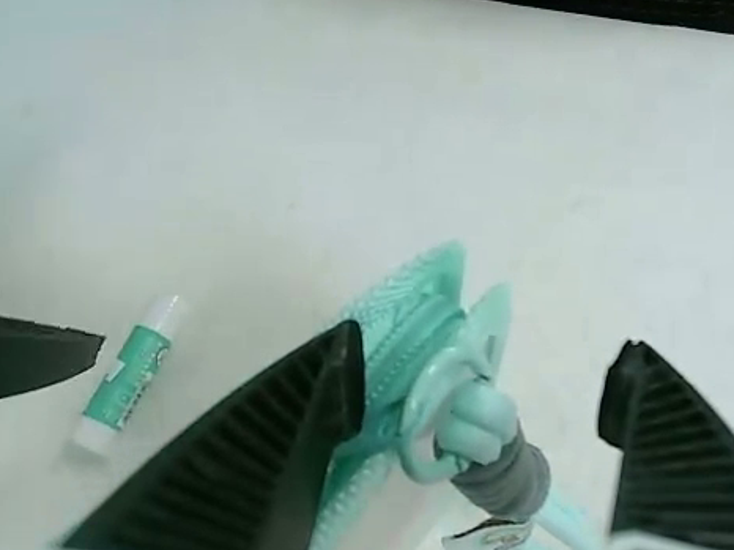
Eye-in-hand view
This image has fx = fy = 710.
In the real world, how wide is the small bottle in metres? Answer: I'd put it at 0.018 metres.
